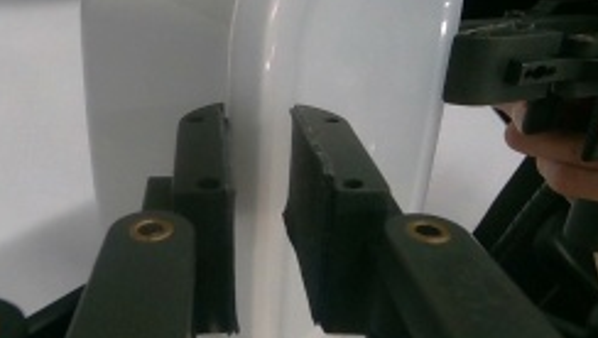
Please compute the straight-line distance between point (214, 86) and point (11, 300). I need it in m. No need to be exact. About 0.12 meters apart.
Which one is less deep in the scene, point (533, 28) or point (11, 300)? Point (11, 300) is closest.
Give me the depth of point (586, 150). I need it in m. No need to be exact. Around 0.23 meters.
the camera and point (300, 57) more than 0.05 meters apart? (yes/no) yes
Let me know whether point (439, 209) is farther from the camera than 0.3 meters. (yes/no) yes
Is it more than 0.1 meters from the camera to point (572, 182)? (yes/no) yes
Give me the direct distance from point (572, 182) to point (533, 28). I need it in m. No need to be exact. I'd say 0.08 meters.
